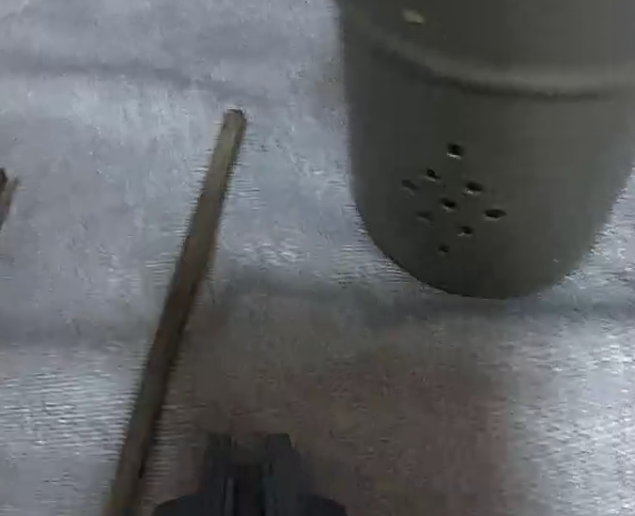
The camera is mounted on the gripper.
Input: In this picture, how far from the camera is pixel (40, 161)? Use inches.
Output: Around 7.6 inches
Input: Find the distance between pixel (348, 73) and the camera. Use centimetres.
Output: Around 12.2 centimetres
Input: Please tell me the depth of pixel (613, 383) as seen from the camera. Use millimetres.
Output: Around 124 millimetres
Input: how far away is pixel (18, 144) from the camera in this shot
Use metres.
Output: Around 0.201 metres
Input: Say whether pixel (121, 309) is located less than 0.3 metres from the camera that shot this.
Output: Yep
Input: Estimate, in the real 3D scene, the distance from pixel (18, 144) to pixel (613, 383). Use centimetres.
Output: Around 21.5 centimetres
